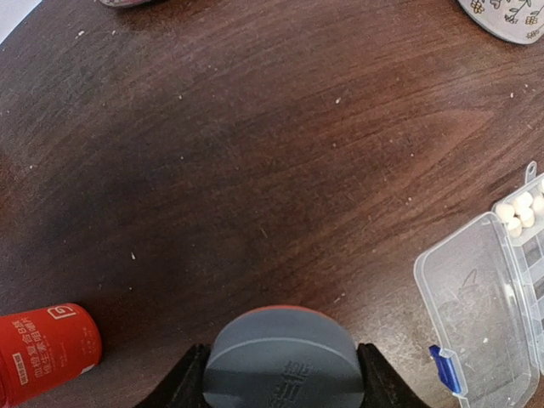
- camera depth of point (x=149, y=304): 6.4 in
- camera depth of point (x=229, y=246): 6.3 in
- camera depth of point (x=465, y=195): 5.7 in
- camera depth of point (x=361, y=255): 5.9 in
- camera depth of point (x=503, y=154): 5.6 in
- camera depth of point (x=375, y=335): 5.7 in
